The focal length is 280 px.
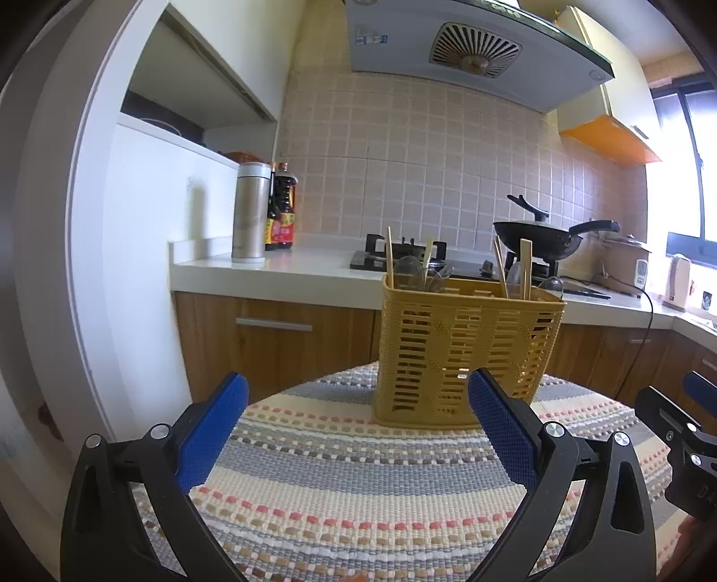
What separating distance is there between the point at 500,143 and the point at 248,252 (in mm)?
1027

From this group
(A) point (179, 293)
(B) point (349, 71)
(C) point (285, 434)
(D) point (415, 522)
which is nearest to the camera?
(D) point (415, 522)

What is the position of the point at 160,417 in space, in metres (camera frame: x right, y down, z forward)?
(-0.382, 0.232, 0.395)

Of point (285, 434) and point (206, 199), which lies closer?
point (285, 434)

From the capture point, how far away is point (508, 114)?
0.85 meters

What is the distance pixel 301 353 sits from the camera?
0.48m

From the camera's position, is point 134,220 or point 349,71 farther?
point 349,71

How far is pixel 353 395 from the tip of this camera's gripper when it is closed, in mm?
194

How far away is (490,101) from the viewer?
0.84 metres

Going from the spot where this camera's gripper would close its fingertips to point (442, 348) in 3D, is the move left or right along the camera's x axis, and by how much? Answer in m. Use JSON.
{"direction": "right", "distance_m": 0.073}

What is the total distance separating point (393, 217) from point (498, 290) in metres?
0.75

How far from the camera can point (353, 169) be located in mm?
933

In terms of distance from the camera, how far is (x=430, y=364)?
234mm

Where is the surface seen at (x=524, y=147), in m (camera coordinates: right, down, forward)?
(0.698, -0.628, 0.879)

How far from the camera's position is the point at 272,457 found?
0.20 metres

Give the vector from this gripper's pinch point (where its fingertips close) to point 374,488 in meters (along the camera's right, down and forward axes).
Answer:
(0.013, 0.117, 0.050)

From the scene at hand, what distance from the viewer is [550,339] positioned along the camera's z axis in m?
0.22

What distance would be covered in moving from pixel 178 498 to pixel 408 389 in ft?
0.75

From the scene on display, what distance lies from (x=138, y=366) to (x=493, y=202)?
3.899 ft

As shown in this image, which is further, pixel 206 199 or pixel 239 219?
pixel 206 199

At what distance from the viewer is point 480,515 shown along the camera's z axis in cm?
14.5

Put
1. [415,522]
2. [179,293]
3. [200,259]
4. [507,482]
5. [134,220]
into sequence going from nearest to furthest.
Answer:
[415,522] → [507,482] → [134,220] → [179,293] → [200,259]

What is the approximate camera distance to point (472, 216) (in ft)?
3.16

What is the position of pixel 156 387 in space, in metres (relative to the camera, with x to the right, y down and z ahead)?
(-0.376, 0.169, 0.392)

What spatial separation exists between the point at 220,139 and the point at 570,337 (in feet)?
4.29

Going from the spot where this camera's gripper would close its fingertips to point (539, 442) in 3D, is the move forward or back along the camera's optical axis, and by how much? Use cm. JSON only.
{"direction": "back", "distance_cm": 7.1}

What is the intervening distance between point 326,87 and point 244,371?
1.04 meters
